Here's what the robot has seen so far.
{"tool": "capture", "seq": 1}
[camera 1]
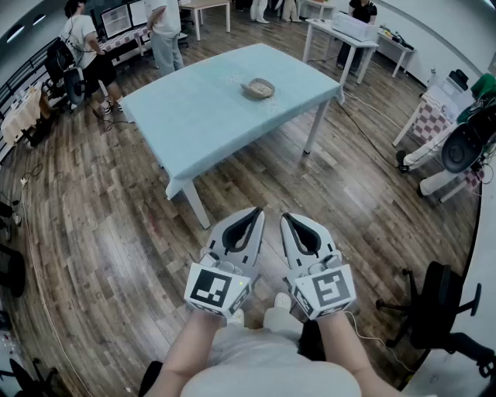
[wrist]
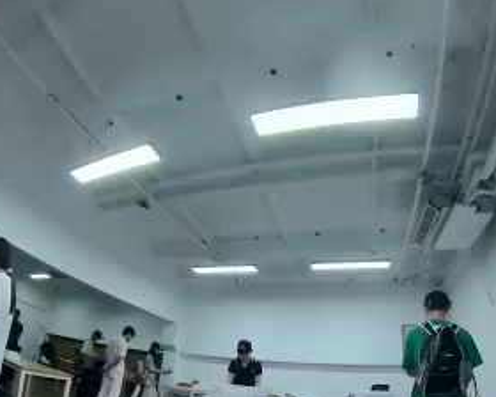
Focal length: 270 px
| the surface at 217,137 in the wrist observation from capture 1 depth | 321 cm |
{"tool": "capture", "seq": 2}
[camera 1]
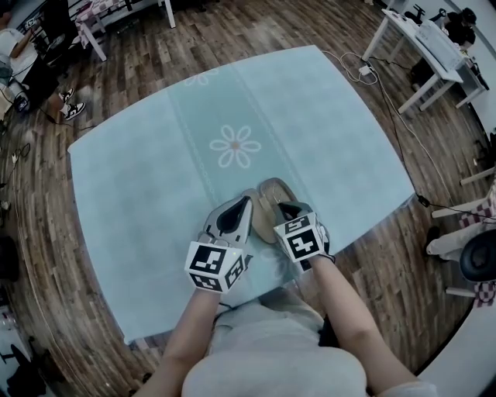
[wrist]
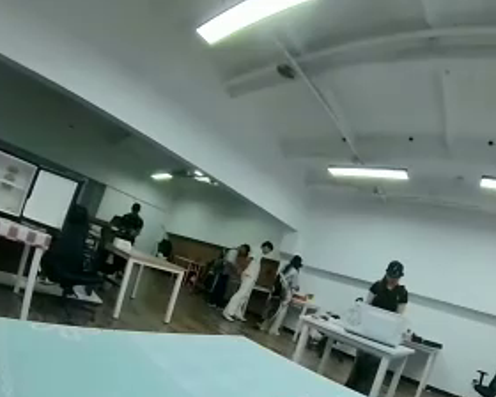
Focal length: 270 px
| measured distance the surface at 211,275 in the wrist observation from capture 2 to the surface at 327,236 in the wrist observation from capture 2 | 248 cm |
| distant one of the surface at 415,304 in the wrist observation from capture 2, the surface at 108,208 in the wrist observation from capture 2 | the surface at 108,208 in the wrist observation from capture 2 |
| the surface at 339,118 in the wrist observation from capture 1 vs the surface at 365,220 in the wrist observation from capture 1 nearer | the surface at 339,118 in the wrist observation from capture 1 |
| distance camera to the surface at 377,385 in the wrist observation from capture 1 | 316 cm |
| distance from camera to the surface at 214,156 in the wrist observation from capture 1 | 344 cm |
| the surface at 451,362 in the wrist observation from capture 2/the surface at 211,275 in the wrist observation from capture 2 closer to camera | the surface at 451,362 in the wrist observation from capture 2 |
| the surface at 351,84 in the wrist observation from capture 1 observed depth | 241 cm |
